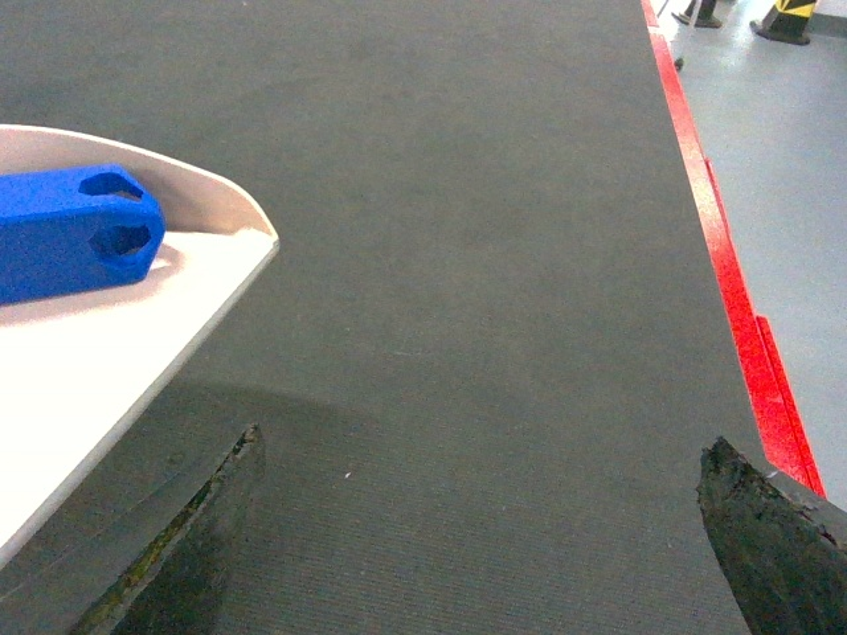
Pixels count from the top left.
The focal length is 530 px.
How far to the left or right of where the gripper is pointing is the red edge strip at (x=781, y=430), in millimetres? Return JSON. Count right as positive. Answer: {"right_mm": 245}
100 millimetres forward along the gripper axis — would that still leave it short of the red edge strip at (x=781, y=430)? Return JSON. Answer: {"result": true}
